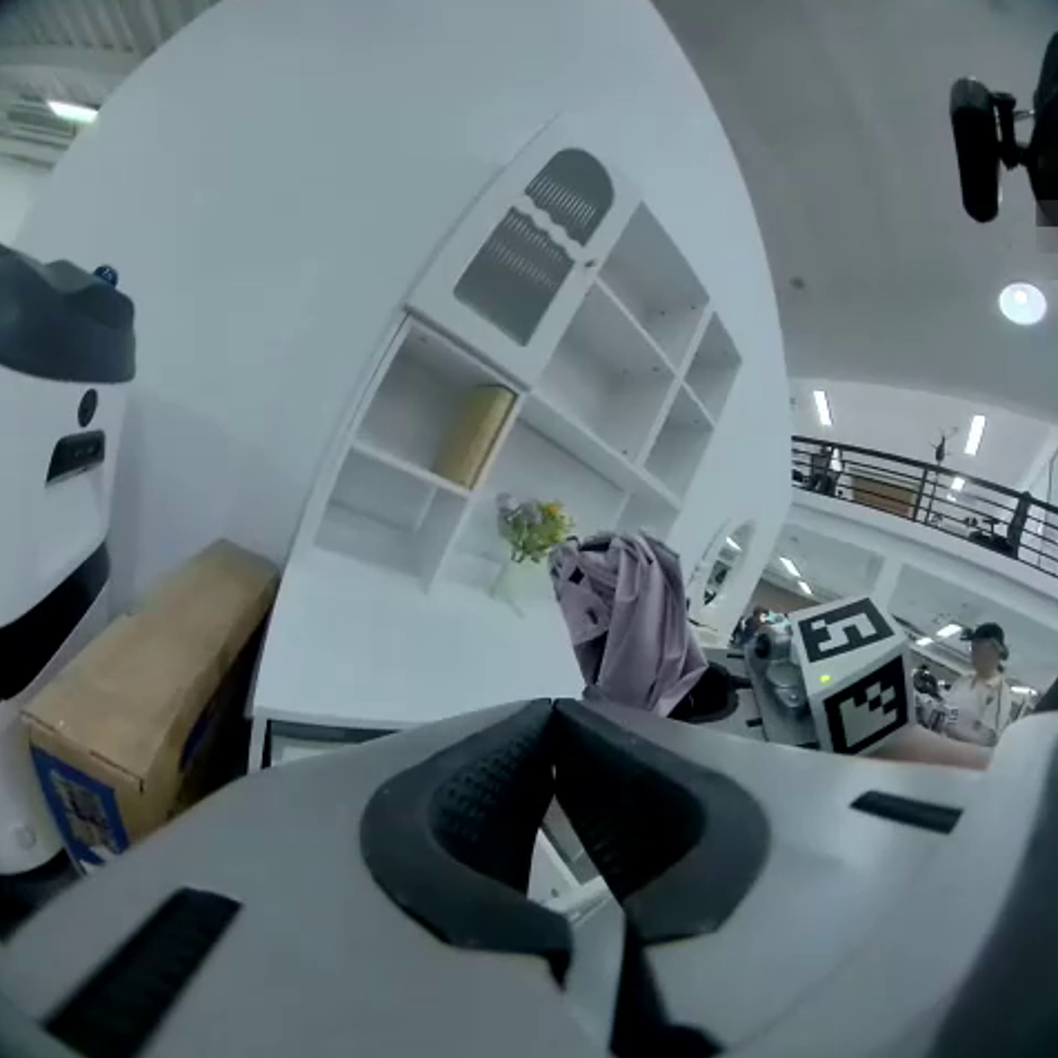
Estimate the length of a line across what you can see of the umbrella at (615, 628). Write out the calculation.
Real size ≈ 6.6 cm
Endpoints: (572, 640), (685, 609)
Apparent size = √((685 − 572)² + (640 − 609)²) = 117 px
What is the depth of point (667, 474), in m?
1.197
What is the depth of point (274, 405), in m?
0.611
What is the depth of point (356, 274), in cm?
59.6
